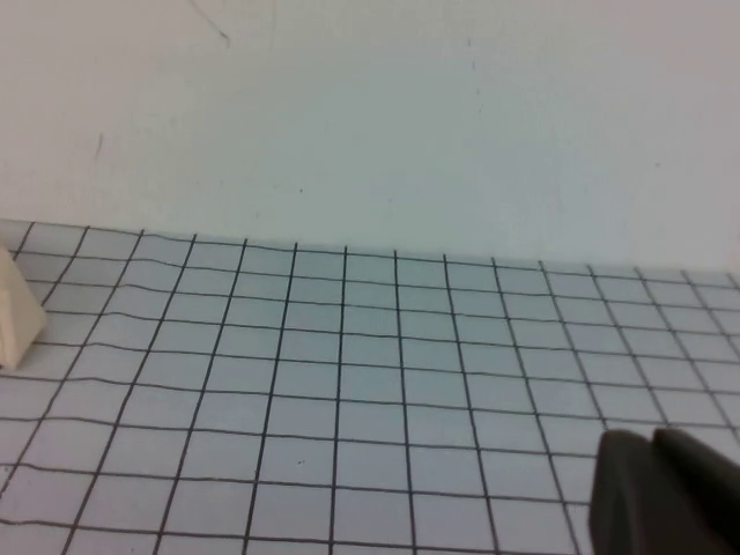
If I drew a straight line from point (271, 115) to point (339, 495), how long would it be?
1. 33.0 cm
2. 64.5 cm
1
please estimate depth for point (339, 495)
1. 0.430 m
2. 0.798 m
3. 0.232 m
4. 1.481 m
1
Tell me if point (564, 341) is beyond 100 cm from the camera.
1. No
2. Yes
1
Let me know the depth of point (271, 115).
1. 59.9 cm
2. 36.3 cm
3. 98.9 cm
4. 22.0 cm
1
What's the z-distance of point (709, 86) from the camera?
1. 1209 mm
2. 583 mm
2
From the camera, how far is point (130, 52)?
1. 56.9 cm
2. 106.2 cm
1
